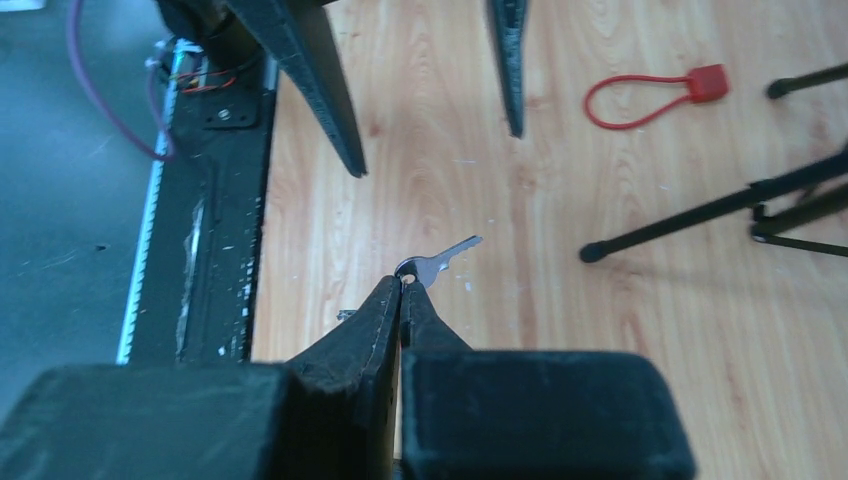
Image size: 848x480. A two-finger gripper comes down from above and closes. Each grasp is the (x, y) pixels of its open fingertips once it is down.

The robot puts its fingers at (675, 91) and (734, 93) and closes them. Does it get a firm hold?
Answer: Yes

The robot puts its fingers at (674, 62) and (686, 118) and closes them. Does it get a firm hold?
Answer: No

